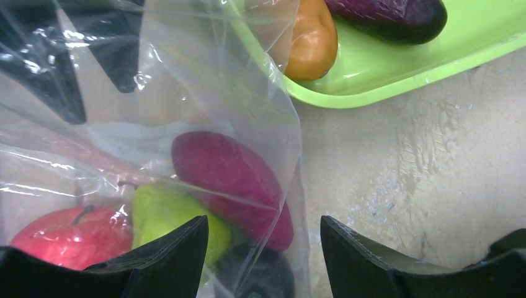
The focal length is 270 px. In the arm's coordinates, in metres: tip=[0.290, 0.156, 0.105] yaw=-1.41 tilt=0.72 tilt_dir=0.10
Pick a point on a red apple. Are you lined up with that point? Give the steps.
Red apple: at (79, 236)
Going straight down, the gripper lands at: (258, 190)
Offset right in the image ~ -0.129 m
Offset up in the image ~ -0.024 m
Image right, in the arm's axes = (cos(yaw), sin(yaw)) = (cos(-1.41), sin(-1.41)) = (0.160, -0.987)
Image up, in the arm's axes = (-sin(yaw), cos(yaw)) = (0.987, 0.160)
Move = offset right * image right + offset up * image up = -0.129 * (0.160, -0.987) + (-0.024) * (0.987, 0.160) = (-0.044, 0.123) m
New position = tip + move = (0.290, 0.156) + (-0.044, 0.123) = (0.246, 0.279) m
Distance to move = sqrt((-0.044)**2 + 0.123**2) = 0.131 m
Lined up (within 0.02 m)? 0.131 >= 0.02, so no
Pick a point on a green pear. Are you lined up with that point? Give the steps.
Green pear: at (165, 207)
Going straight down, the gripper lands at: (258, 190)
Offset right in the image ~ -0.075 m
Offset up in the image ~ -0.008 m
Image right, in the arm's axes = (cos(yaw), sin(yaw)) = (cos(-1.41), sin(-1.41)) = (0.160, -0.987)
Image up, in the arm's axes = (-sin(yaw), cos(yaw)) = (0.987, 0.160)
Move = offset right * image right + offset up * image up = -0.075 * (0.160, -0.987) + (-0.008) * (0.987, 0.160) = (-0.020, 0.073) m
New position = tip + move = (0.290, 0.156) + (-0.020, 0.073) = (0.270, 0.229) m
Distance to move = sqrt((-0.020)**2 + 0.073**2) = 0.076 m
Lined up (within 0.02 m)? 0.076 >= 0.02, so no
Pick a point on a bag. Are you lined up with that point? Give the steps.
Bag: at (150, 131)
Going straight down, the gripper lands at: (258, 190)
Offset right in the image ~ -0.097 m
Offset up in the image ~ 0.053 m
Image right, in the arm's axes = (cos(yaw), sin(yaw)) = (cos(-1.41), sin(-1.41)) = (0.160, -0.987)
Image up, in the arm's axes = (-sin(yaw), cos(yaw)) = (0.987, 0.160)
Move = offset right * image right + offset up * image up = -0.097 * (0.160, -0.987) + 0.053 * (0.987, 0.160) = (0.037, 0.104) m
New position = tip + move = (0.290, 0.156) + (0.037, 0.104) = (0.327, 0.260) m
Distance to move = sqrt(0.037**2 + 0.104**2) = 0.110 m
Lined up (within 0.02 m)? 0.110 >= 0.02, so no
